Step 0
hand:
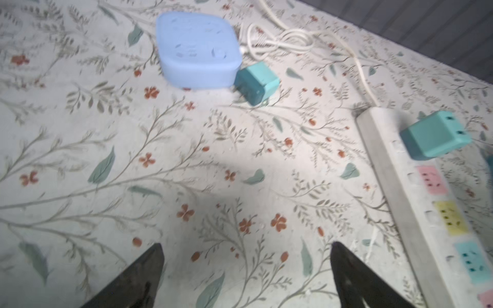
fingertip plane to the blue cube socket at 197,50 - 17.0cm
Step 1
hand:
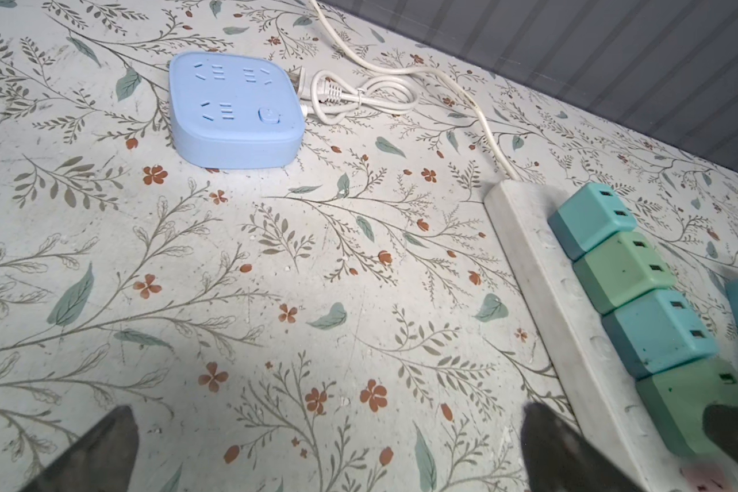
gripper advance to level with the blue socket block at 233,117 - 21.9cm
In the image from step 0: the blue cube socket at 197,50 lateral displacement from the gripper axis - left 5.5cm
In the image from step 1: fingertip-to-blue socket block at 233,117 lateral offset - left 6.6cm
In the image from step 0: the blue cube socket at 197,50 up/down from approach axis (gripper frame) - up 9.8cm
